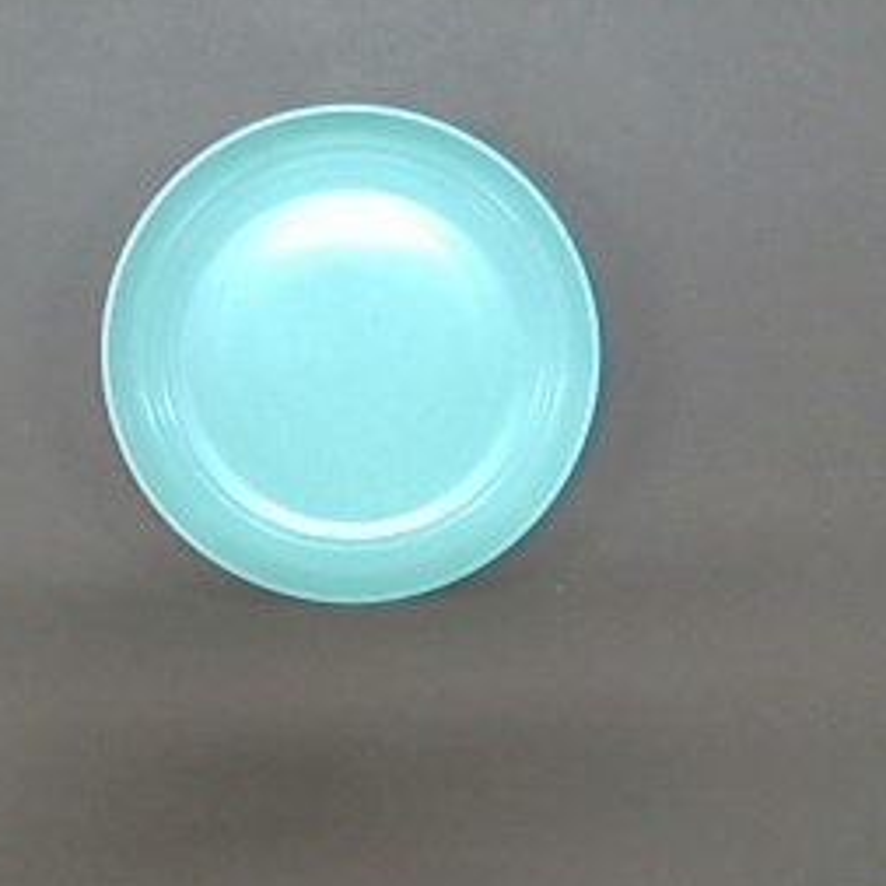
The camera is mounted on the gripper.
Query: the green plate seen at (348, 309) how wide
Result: The green plate seen at (348, 309): about 19.6 centimeters.
